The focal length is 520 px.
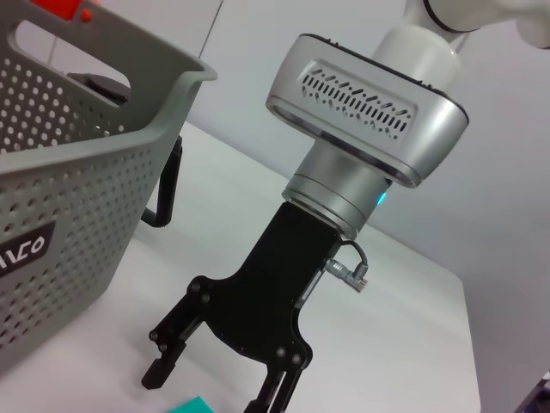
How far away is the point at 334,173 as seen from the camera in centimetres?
30.6

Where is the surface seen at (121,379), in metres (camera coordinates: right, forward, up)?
(-0.095, 0.341, -0.110)

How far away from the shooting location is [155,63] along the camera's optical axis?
1.280 feet

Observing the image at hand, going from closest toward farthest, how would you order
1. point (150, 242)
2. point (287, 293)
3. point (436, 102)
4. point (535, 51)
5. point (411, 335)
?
point (436, 102), point (287, 293), point (150, 242), point (411, 335), point (535, 51)

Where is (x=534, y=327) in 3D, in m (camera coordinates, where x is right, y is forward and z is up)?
(0.439, 0.875, -0.194)

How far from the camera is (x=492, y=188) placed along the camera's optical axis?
84.7 centimetres

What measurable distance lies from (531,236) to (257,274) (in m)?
0.680

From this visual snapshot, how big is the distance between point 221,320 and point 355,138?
13.4cm

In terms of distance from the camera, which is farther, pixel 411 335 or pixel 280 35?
pixel 280 35

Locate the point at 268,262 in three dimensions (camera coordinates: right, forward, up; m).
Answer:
(0.000, 0.313, -0.032)

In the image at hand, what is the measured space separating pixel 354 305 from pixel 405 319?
0.249 feet

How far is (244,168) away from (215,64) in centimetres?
21.1

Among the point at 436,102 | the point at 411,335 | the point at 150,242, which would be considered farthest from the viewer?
the point at 411,335

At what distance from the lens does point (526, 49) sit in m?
0.789

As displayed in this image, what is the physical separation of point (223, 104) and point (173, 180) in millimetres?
501

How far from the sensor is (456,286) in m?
0.834

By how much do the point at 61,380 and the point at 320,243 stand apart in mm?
176

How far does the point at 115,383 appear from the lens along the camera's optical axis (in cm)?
33.6

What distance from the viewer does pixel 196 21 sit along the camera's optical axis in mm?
929

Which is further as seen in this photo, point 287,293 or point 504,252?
point 504,252

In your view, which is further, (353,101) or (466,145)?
(466,145)

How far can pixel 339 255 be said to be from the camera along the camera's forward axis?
2.353ft

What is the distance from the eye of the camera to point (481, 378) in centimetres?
92.3
